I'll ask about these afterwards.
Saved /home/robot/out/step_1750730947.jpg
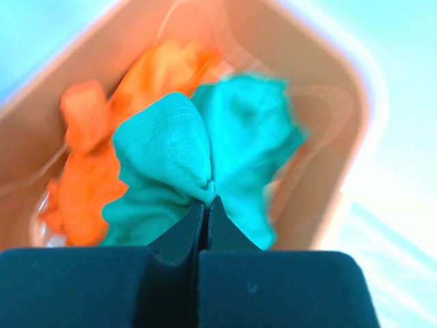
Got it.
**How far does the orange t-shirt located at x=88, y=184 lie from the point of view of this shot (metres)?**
That's 0.270m.

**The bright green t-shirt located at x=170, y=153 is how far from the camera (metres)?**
It's about 0.143m away.

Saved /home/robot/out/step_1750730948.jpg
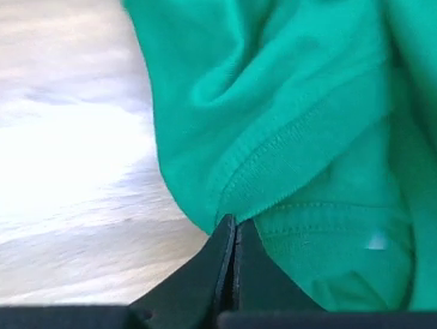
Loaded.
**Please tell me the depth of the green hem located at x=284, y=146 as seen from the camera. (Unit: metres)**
0.167m, roughly.

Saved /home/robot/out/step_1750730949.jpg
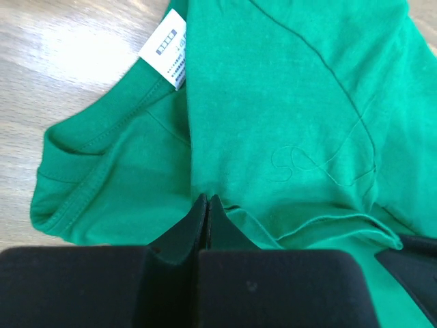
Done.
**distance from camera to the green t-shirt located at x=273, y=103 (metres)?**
Depth: 0.176m.

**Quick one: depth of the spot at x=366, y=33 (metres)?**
It's 0.171m away.

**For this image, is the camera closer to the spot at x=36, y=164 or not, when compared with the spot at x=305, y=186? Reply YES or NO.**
YES

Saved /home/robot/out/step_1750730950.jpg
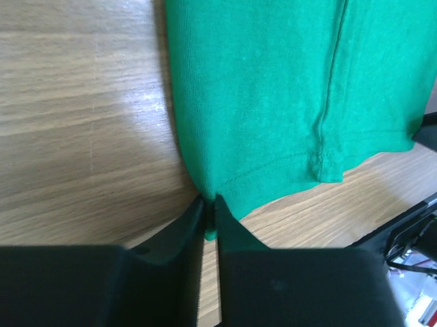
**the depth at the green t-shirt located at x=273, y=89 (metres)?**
0.140m, roughly.

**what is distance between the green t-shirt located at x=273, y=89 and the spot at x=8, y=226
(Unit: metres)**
Roughly 0.133m in a straight line.

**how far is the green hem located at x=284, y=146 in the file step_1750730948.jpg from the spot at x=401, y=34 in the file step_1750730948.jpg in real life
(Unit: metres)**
Somewhere around 0.061m.

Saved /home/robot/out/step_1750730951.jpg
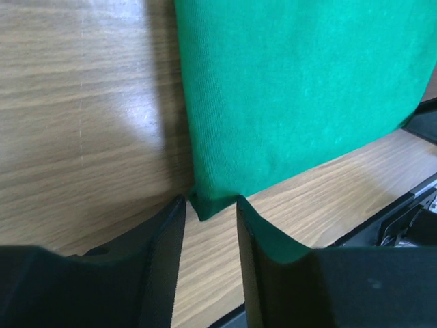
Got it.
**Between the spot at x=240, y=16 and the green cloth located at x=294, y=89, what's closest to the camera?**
The spot at x=240, y=16 is in front.

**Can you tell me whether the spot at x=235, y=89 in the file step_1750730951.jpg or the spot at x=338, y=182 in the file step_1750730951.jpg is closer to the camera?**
Looks like the spot at x=235, y=89 in the file step_1750730951.jpg.

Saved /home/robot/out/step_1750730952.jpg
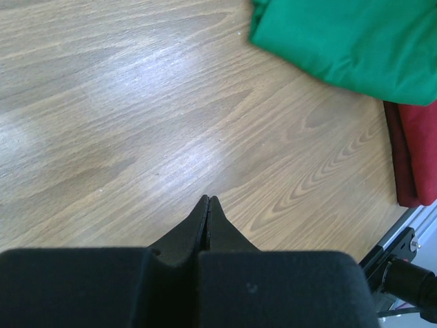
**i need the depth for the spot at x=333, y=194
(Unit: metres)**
0.366m, roughly.

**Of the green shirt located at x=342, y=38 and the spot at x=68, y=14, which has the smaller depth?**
The spot at x=68, y=14, by the look of it.

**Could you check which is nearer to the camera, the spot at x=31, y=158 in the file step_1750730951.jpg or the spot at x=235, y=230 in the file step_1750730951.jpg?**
The spot at x=31, y=158 in the file step_1750730951.jpg.

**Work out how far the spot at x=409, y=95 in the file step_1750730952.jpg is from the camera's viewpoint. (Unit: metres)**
It's about 0.299m away.

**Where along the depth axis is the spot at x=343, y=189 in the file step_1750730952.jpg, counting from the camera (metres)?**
I'd say 0.376m.

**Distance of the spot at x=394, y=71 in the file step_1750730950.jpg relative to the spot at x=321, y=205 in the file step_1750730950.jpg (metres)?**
They're about 0.119m apart.

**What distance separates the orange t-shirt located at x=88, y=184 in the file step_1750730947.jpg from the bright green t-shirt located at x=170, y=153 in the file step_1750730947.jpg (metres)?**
Approximately 0.167m.

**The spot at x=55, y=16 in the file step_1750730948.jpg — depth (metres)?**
It's roughly 0.237m from the lens.

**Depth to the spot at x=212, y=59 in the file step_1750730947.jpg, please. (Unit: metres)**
Estimated at 0.382m.

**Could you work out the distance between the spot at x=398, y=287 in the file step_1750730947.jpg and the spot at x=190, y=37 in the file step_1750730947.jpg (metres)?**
Estimated: 0.523m.

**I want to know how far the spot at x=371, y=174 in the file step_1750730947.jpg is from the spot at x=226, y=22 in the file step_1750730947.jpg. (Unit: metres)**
Estimated: 0.338m.

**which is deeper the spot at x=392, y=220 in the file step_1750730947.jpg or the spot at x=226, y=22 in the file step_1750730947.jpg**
Farther: the spot at x=392, y=220 in the file step_1750730947.jpg

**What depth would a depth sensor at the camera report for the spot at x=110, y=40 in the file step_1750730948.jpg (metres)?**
I'd estimate 0.238m.

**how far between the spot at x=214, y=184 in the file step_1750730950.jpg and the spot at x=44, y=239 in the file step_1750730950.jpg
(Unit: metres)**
About 0.081m.

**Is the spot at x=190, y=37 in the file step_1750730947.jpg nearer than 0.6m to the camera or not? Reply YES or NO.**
YES

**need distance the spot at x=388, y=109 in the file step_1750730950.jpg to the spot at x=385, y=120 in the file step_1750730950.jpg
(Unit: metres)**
Roughly 0.009m in a straight line.

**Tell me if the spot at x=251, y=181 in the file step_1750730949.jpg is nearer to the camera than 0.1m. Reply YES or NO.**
NO

